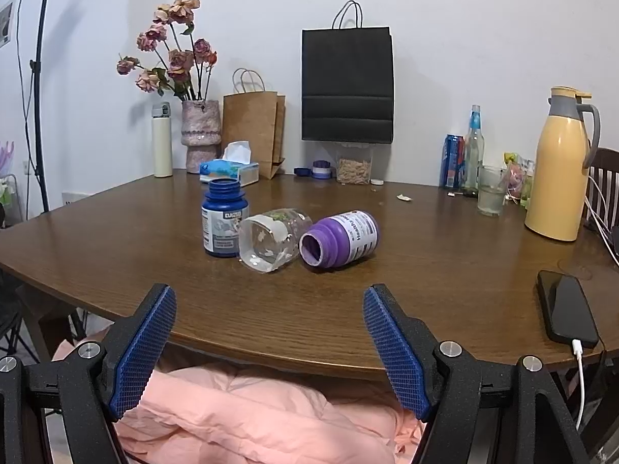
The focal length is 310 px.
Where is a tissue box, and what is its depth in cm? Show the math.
Pixel: (219, 168)
Edges: (199, 169), (258, 175)
Size in the image = sqrt((258 - 199)**2 + (175 - 169)**2) = 59 px
Actual size ~ 16.3 cm
Distance = focal length * actual size / size in the image = 310 * 16.3 / 59 = 85.6 cm
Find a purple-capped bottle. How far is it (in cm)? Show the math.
Pixel: (340, 239)
Edges: (333, 216), (345, 264)
Size in the image = sqrt((345 - 333)**2 + (264 - 216)**2) = 49 px
Actual size ~ 6.1 cm
Distance = focal length * actual size / size in the image = 310 * 6.1 / 49 = 38.6 cm
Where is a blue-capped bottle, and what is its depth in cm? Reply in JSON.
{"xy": [473, 145], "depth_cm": 78.0}
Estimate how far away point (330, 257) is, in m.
0.360
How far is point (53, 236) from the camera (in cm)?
46.4
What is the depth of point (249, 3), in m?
0.897
